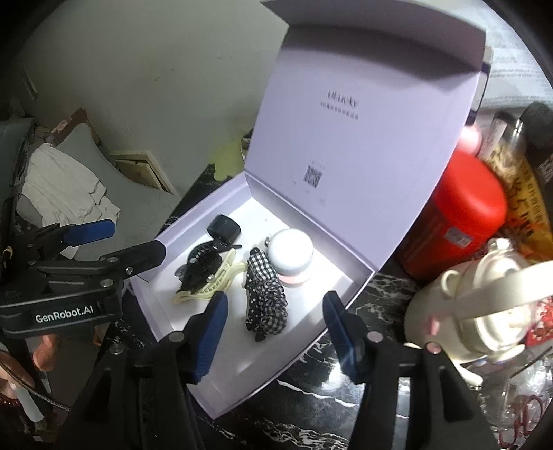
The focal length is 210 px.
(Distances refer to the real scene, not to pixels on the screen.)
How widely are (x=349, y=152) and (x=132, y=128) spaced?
79.7cm

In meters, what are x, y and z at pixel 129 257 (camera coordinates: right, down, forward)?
(-0.091, 0.011, 0.109)

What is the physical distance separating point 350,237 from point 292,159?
0.110 meters

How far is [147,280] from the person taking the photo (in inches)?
11.02

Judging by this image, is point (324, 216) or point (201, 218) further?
point (201, 218)

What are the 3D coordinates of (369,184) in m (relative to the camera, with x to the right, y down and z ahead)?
(0.087, -0.050, 0.179)

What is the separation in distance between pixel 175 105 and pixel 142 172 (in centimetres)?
45.0

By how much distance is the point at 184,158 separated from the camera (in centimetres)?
64.1

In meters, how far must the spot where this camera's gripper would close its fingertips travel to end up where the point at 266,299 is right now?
0.090

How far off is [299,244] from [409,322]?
0.155 meters

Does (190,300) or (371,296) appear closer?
(371,296)

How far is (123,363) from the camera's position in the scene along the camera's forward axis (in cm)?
5.3

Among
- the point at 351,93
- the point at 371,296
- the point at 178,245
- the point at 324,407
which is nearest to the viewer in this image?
the point at 351,93

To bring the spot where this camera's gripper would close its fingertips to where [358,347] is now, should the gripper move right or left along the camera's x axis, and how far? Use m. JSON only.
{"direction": "right", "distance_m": 0.032}

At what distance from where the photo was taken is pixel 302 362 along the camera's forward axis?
0.709 ft

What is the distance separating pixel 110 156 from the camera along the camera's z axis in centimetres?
80.2

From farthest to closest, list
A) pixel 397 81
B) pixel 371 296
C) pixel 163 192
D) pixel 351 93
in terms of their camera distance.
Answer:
pixel 163 192 > pixel 371 296 > pixel 351 93 > pixel 397 81

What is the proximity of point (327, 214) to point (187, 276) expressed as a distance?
0.186 metres

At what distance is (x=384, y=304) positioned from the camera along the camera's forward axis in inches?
9.26

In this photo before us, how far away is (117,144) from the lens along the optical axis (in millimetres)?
710

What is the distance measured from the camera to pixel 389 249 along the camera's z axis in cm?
18.3

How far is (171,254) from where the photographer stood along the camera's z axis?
11.39 inches

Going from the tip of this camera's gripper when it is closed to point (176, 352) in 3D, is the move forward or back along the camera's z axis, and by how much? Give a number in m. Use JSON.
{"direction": "back", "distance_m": 0.063}

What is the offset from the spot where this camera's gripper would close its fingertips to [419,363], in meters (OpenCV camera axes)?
(0.055, 0.012, -0.071)

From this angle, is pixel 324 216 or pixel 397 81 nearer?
pixel 397 81

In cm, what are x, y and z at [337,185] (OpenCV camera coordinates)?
(6.3, -5.4, 20.4)

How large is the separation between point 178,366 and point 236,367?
0.626ft
